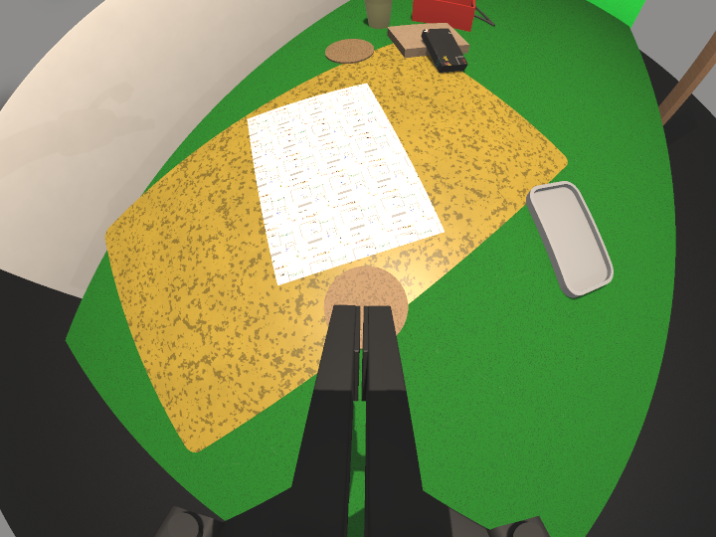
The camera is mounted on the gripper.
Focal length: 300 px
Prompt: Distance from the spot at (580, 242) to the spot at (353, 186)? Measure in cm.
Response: 32.1 cm

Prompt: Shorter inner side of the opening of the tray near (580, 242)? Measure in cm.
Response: 8.8 cm

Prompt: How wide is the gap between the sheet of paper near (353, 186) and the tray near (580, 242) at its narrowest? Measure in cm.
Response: 12.9 cm

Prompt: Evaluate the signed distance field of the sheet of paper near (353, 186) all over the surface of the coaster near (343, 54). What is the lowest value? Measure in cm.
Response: 7.1 cm

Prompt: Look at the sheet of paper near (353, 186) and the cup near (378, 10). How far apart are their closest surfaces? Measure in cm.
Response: 21.4 cm

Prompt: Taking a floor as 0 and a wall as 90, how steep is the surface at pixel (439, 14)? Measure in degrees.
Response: 90 deg

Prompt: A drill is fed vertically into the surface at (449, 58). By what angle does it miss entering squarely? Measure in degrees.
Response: 19 deg

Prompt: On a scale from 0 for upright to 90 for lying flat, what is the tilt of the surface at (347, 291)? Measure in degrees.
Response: 90 deg

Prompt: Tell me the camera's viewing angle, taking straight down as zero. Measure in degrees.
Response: 17 deg

